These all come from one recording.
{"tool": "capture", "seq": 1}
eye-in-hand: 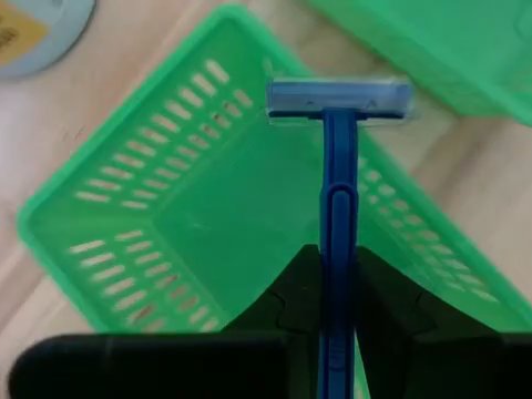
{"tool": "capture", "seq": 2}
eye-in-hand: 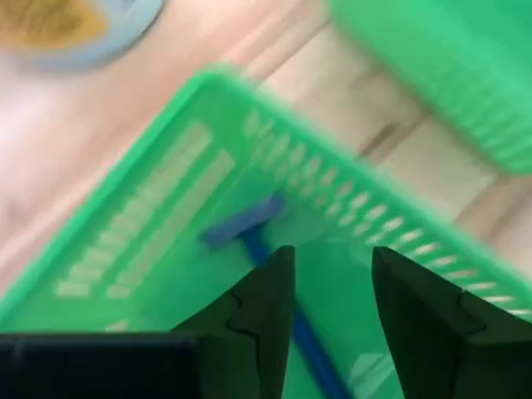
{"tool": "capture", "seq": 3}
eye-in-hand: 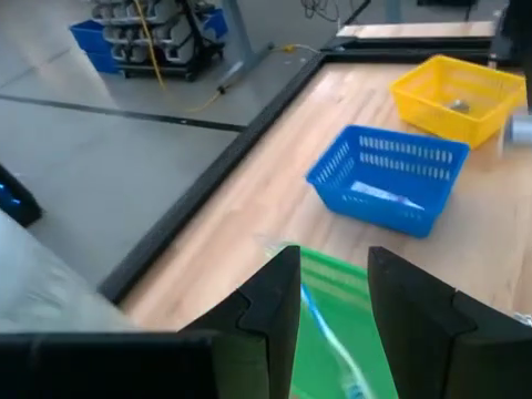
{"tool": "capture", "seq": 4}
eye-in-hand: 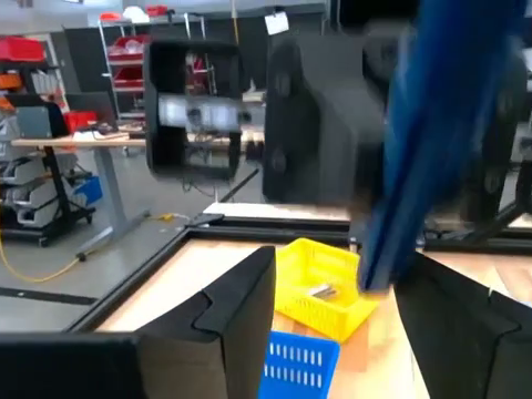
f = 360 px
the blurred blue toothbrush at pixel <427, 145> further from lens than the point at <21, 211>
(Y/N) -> N
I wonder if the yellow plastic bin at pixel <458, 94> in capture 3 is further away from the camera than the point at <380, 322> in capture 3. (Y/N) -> Y
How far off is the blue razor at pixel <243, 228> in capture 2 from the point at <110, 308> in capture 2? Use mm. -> Best guess: 63mm.
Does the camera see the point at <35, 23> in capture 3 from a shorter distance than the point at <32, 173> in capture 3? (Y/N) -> N
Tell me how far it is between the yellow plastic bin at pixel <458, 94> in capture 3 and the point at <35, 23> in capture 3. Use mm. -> 5974mm or so.
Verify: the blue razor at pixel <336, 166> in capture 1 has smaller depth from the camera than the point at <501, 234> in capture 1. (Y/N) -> Y
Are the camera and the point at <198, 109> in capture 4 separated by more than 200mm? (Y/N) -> N
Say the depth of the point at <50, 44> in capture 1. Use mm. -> Roughly 185mm.
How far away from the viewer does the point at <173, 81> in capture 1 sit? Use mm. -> It's 124mm away.
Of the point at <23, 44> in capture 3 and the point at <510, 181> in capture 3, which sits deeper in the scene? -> The point at <23, 44> in capture 3 is farther.
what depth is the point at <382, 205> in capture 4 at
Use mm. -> I'd estimate 64mm.
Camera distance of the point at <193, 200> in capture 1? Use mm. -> About 174mm from the camera.
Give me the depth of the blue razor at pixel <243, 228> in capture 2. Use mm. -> Roughly 160mm from the viewpoint.
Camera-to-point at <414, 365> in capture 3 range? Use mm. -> 69mm from the camera.
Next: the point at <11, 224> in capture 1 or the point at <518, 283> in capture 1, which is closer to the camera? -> Should be the point at <518, 283> in capture 1.
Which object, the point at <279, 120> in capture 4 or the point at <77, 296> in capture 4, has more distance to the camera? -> It's the point at <77, 296> in capture 4.
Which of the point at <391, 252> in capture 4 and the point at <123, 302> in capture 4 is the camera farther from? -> The point at <123, 302> in capture 4, I'd say.
